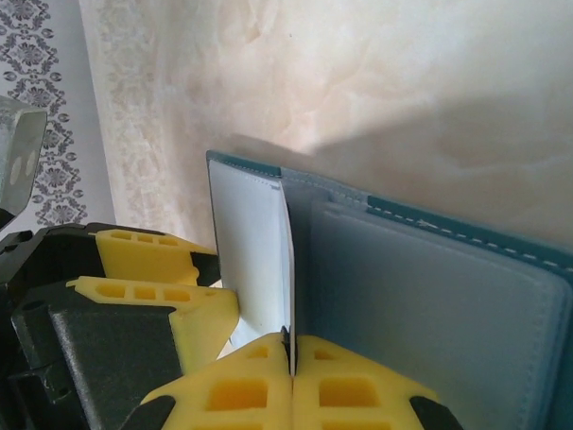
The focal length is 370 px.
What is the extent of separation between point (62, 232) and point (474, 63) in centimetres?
18.3

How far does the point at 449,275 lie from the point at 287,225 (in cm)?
5.0

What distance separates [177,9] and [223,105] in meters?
0.07

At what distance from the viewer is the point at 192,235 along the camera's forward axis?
0.24m

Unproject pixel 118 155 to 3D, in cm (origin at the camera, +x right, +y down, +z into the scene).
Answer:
(-19.5, -6.9, 43.4)

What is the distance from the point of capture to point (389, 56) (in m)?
0.08

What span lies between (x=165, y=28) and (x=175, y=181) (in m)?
0.09

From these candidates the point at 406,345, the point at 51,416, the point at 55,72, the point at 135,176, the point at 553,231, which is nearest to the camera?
the point at 553,231

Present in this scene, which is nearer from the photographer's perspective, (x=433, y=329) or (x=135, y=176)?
(x=433, y=329)

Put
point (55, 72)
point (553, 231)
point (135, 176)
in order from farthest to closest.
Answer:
point (55, 72) → point (135, 176) → point (553, 231)

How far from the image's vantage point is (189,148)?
0.21 m

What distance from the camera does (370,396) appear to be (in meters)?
0.07

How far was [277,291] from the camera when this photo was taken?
5.01 inches

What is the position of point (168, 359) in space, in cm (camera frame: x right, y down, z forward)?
(-4.1, 5.1, 13.0)

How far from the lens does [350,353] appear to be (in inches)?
3.08

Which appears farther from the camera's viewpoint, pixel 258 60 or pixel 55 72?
pixel 55 72

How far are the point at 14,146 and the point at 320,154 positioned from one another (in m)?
0.10

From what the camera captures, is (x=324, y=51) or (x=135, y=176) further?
(x=135, y=176)

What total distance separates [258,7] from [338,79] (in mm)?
49

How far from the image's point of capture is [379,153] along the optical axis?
0.09 m

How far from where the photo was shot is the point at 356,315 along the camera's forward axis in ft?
0.33

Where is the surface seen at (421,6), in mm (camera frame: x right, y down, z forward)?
(27, -42, 74)

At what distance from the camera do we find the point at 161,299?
0.14 m
